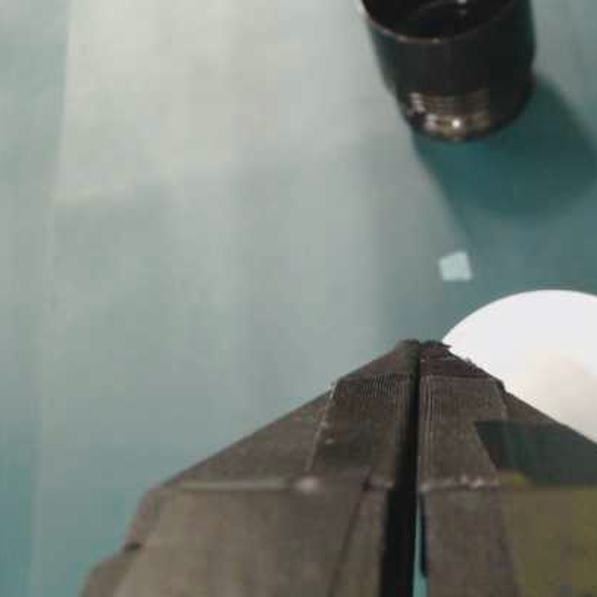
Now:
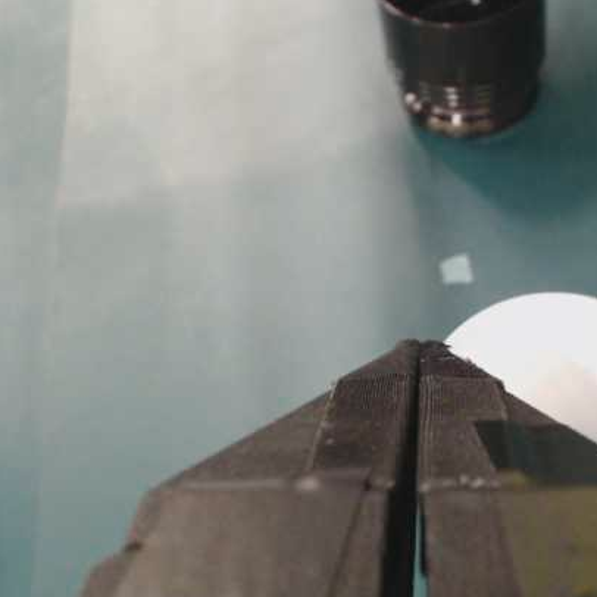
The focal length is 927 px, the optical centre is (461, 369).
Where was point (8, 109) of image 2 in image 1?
[5, 106]
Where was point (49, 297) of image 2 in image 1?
[47, 295]
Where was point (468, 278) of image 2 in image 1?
[467, 276]
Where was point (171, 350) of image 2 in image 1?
[169, 348]
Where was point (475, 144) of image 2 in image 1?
[470, 145]
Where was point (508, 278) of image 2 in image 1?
[507, 277]
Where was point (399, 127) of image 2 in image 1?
[395, 127]
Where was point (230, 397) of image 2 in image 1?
[228, 395]
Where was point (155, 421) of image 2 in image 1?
[153, 419]
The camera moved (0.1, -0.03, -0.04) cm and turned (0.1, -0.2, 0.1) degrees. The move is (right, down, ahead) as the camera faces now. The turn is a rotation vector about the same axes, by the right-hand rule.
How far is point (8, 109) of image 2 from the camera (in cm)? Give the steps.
Match in image 1: (5, 106)
Lens distortion: too large to triangulate
Depth by eye ~ 48.5 cm
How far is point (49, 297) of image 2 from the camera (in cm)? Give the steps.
Match in image 1: (47, 295)
Lens distortion: small
Without the rotation = (47, 295) rotated by (-0.1, 0.2, -0.1) degrees = (51, 297)
Parallax in x = 51 - 49 = 2 px, too small to triangulate
Depth by eye ~ 42.1 cm
